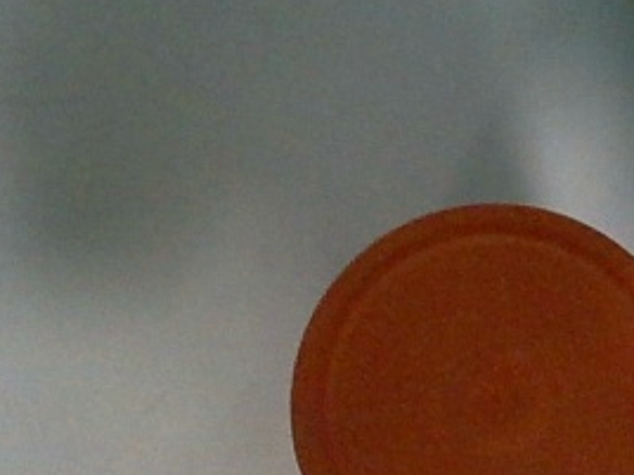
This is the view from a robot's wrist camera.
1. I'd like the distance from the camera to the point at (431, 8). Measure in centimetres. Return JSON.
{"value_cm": 20.7}
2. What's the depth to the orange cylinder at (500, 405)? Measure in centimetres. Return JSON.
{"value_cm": 10.1}
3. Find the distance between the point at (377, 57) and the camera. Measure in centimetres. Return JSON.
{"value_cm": 20.4}
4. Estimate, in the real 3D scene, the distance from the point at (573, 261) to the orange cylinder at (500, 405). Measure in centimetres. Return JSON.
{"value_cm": 1.9}
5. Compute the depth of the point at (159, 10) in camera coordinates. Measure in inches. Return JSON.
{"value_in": 8.2}
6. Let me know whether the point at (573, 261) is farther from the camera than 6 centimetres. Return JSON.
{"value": true}
